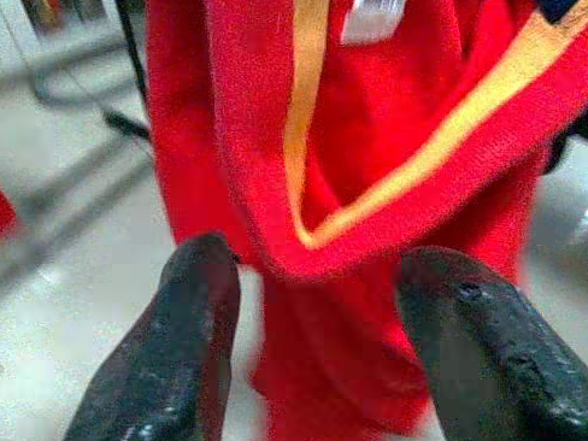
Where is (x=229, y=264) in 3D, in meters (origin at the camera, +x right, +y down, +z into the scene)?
(-0.012, 0.008, 0.088)

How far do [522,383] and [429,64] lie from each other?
0.119 metres

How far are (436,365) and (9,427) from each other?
2.941ft

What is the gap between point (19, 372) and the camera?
2.708 ft

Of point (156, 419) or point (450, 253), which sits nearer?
point (156, 419)

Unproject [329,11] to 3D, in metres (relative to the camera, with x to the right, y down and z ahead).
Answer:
(0.009, -0.055, 0.127)

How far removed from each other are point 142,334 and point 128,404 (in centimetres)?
1.1

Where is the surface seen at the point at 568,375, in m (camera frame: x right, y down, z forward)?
(0.034, 0.019, 0.060)

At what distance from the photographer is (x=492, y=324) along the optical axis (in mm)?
68

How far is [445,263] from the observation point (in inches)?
3.38

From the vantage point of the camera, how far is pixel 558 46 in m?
0.151

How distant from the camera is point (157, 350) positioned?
2.48 inches

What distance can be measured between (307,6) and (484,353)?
0.091 metres

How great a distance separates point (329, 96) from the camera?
0.147 metres

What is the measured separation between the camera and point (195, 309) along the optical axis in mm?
70

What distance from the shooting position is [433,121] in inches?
6.28

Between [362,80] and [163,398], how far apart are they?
0.116 m

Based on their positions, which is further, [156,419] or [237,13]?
[237,13]

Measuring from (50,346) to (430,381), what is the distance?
912 millimetres

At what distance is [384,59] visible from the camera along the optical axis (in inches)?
5.87
